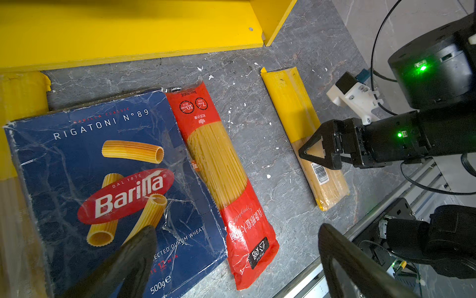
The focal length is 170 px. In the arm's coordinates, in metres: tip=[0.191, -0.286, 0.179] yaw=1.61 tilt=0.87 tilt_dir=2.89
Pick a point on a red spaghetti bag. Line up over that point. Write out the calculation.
Red spaghetti bag: pixel (247, 232)
Spot straight below the gripper: (207, 225)
Gap right in the picture ≈ 0.061 m
Gap up in the picture ≈ -0.011 m
Picture right, in the arm's axes = (cos(yaw), sin(yaw)) = (cos(1.61), sin(1.61)) = (-0.039, 0.999)
Picture up, in the arm's axes = (-sin(yaw), cos(yaw)) = (-0.999, -0.039)
Move = gap right * picture right + gap up * picture up = 0.061 * (-0.039, 0.999) + (-0.011) * (-0.999, -0.039) = (0.009, 0.061) m
Target = tip + move = (0.191, -0.286) + (0.009, 0.061) = (0.200, -0.225) m
Distance to move = sqrt(0.009^2 + 0.061^2) = 0.062 m
Lined up before moving (within 0.02 m)? 0.062 >= 0.02, so no
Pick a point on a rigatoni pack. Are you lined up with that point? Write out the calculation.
Rigatoni pack: pixel (77, 160)
Spot straight below the gripper: (207, 225)
Gap right in the picture ≈ -0.132 m
Gap up in the picture ≈ 0.059 m
Picture right, in the arm's axes = (cos(yaw), sin(yaw)) = (cos(1.61), sin(1.61)) = (-0.039, 0.999)
Picture up, in the arm's axes = (-sin(yaw), cos(yaw)) = (-0.999, -0.039)
Move = gap right * picture right + gap up * picture up = -0.132 * (-0.039, 0.999) + 0.059 * (-0.999, -0.039) = (-0.054, -0.134) m
Target = tip + move = (0.191, -0.286) + (-0.054, -0.134) = (0.137, -0.420) m
Distance to move = sqrt((-0.054)^2 + (-0.134)^2) = 0.144 m
Lined up (within 0.02 m)? 0.144 >= 0.02, so no
